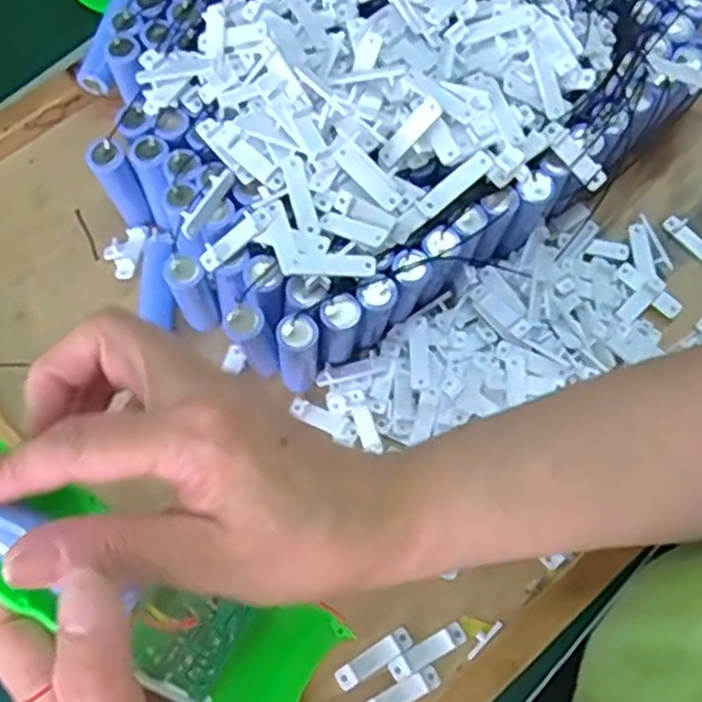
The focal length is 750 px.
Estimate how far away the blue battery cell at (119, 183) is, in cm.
38.9
